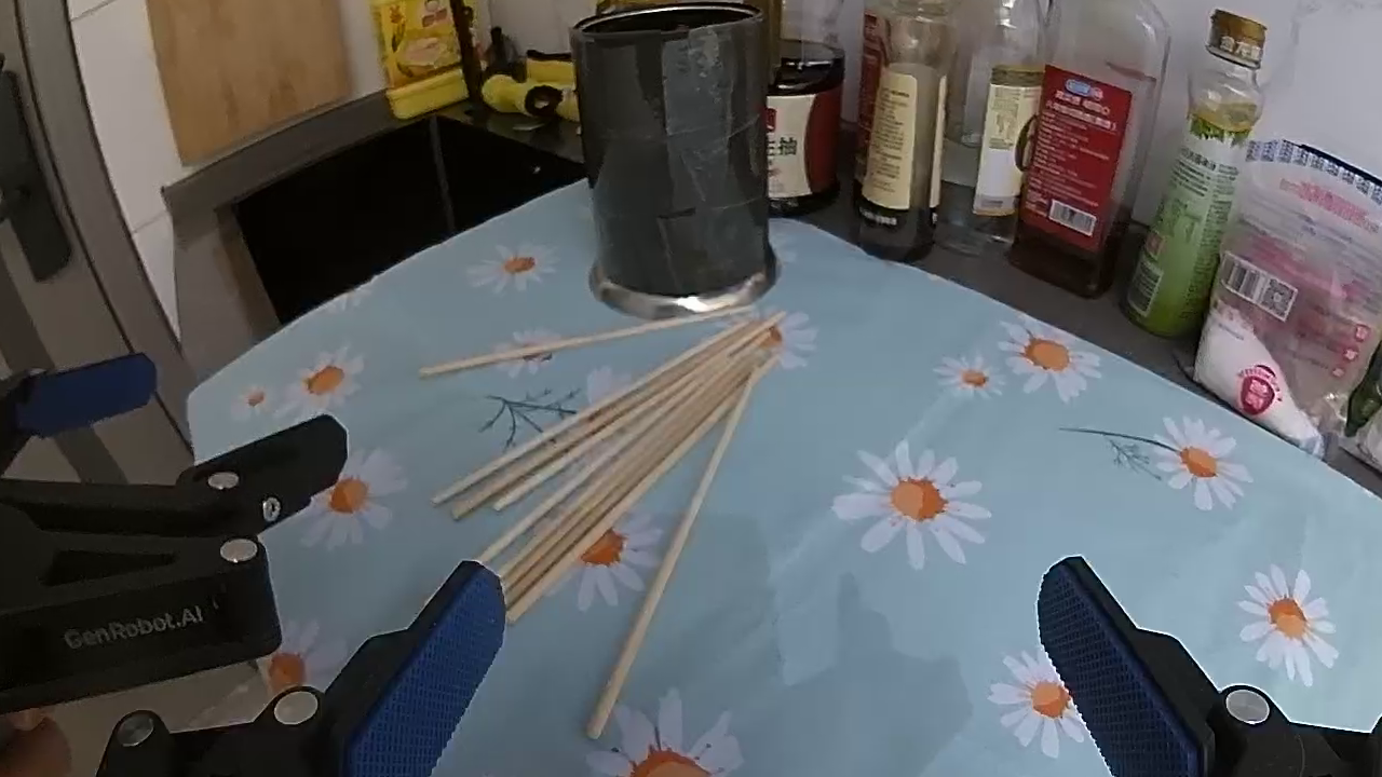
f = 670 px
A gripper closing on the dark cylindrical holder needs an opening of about 10 cm.
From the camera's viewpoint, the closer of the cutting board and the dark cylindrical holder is the dark cylindrical holder.
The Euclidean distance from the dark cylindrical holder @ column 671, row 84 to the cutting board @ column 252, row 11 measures 69 cm.
